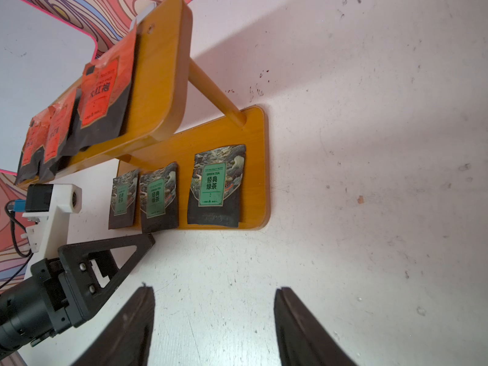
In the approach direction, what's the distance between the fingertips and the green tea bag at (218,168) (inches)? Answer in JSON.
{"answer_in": 6.6}

